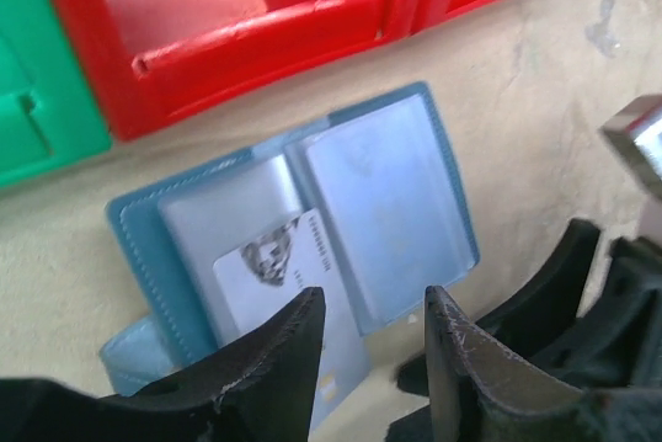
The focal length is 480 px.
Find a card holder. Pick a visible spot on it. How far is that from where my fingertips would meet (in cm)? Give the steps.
Where the fingertips would meet: pixel (373, 299), depth ≈ 14.8 cm
Card holder: pixel (353, 192), depth ≈ 21.1 cm
Forward = object depth - fingertip depth = 21.1 - 14.8 = 6.3 cm
Right of the fingertips ≈ -1.2 cm
Down from the fingertips ≈ -3.6 cm
Distance = √(forward² + right² + down²) = √(6.3² + (-1.2)² + (-3.6)²) = 7.4 cm
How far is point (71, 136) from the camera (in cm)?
13.3
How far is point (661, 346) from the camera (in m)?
0.153
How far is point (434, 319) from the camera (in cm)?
11.5
